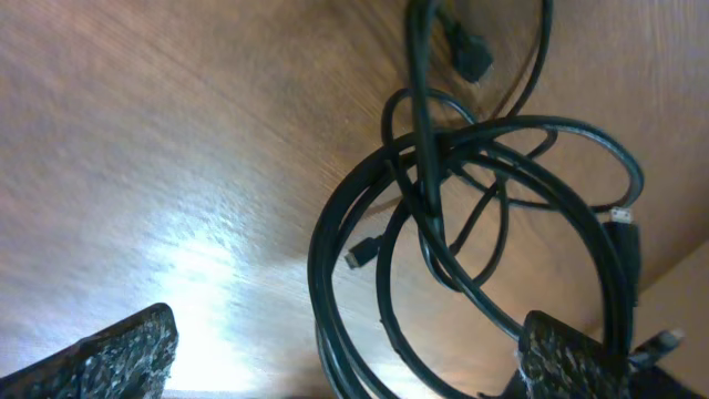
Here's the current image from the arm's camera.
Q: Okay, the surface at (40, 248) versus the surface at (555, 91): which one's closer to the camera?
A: surface at (40, 248)
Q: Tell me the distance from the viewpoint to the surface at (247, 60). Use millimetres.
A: 176
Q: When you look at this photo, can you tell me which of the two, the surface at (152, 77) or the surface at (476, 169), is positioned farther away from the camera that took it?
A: surface at (476, 169)
